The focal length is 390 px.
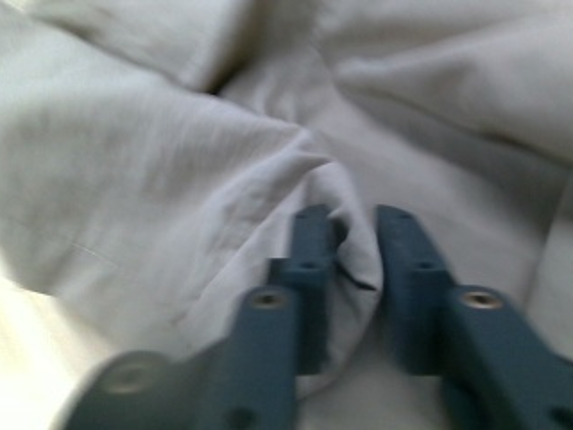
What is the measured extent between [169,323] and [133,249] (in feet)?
0.115

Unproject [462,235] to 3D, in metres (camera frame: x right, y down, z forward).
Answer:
(0.043, 0.005, 0.092)

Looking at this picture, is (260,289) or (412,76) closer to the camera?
(260,289)

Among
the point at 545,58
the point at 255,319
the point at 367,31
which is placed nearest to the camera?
the point at 255,319

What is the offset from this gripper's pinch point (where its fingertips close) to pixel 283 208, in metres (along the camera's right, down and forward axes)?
(-0.018, -0.008, 0.006)

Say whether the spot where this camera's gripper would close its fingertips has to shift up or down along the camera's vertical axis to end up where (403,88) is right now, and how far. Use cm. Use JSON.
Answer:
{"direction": "up", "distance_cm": 4.6}

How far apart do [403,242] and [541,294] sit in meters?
0.032

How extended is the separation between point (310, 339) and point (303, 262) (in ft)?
0.051

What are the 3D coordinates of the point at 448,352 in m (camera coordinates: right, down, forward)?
(0.029, 0.025, 0.068)

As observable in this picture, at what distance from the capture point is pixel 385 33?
0.407 feet

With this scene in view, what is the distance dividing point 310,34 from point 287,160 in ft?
0.216

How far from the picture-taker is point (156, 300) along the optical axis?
0.121 m

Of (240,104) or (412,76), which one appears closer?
(412,76)

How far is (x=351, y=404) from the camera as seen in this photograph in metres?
0.084

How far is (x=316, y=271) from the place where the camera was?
0.076 m

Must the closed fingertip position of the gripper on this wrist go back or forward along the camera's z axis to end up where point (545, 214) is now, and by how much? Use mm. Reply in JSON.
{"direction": "back", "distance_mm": 24}

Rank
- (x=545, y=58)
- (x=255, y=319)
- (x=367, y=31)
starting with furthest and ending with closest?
1. (x=367, y=31)
2. (x=545, y=58)
3. (x=255, y=319)

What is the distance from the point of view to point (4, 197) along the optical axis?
0.527ft

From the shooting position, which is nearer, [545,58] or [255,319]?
[255,319]

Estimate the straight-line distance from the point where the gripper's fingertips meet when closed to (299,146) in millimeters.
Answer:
38

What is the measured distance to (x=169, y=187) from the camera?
0.468 feet

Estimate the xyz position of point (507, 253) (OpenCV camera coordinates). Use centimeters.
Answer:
(5.2, 0.9, 8.7)

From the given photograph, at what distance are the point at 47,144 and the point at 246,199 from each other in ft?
0.296

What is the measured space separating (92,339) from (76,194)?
0.055 m

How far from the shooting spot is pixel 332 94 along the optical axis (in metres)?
0.149

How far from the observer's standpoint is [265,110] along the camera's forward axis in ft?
0.523

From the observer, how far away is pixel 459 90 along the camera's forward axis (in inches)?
3.95
